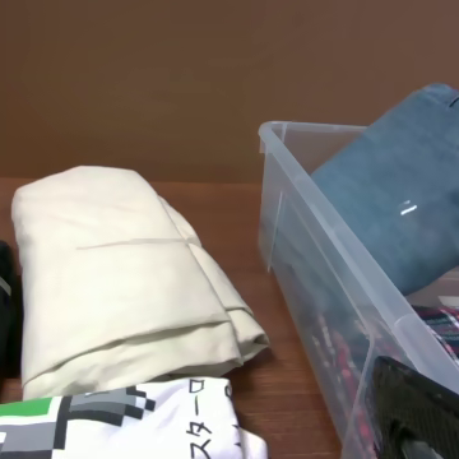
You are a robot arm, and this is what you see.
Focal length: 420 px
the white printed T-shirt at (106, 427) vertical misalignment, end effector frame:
13 centimetres down
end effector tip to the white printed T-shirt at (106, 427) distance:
16 centimetres
